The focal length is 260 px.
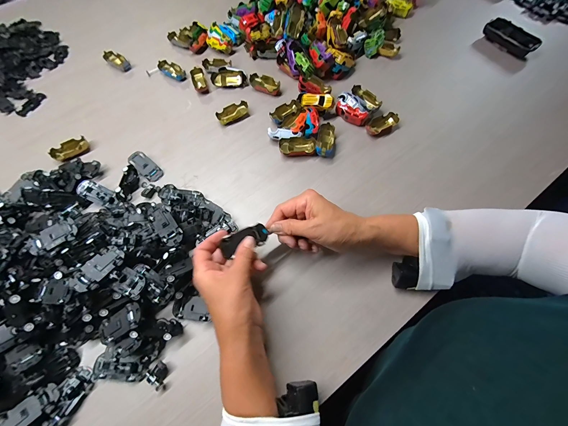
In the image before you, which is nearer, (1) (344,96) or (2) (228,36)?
(1) (344,96)

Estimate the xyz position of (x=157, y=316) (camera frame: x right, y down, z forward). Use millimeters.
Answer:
(-177, 145, 359)

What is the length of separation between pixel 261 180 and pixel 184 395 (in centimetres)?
32.5

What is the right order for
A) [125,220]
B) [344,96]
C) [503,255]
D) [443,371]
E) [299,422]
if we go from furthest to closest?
[344,96]
[125,220]
[503,255]
[299,422]
[443,371]

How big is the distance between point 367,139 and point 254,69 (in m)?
0.31

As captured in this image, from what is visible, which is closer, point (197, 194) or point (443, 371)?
point (443, 371)

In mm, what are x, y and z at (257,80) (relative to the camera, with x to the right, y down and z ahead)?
(-55, -277, 535)

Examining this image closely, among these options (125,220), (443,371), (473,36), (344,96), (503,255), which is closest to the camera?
(443,371)

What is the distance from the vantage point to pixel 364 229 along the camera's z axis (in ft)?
1.05

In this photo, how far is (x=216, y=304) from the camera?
0.916ft

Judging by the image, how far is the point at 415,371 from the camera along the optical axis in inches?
8.77

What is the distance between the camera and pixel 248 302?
283 millimetres

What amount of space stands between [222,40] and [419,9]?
18.45 inches

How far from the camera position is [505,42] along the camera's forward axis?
1.692 ft

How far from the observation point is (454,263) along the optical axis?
325mm

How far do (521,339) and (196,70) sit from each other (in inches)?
25.42

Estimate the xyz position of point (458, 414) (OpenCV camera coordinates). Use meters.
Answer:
(0.121, 0.139, 0.178)

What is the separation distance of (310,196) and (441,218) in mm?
169

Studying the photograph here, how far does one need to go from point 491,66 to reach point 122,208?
0.77m

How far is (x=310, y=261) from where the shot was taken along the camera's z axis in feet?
1.24

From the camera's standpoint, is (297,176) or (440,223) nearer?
(440,223)

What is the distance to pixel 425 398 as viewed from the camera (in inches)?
7.86

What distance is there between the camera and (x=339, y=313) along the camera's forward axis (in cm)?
34.7
